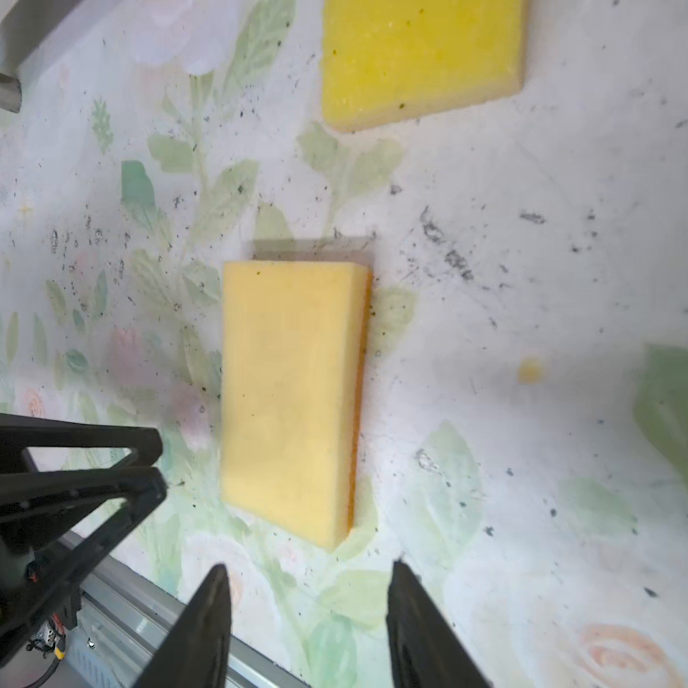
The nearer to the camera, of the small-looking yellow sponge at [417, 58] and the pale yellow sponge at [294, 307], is the small-looking yellow sponge.
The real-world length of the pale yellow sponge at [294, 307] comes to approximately 11.4 centimetres.
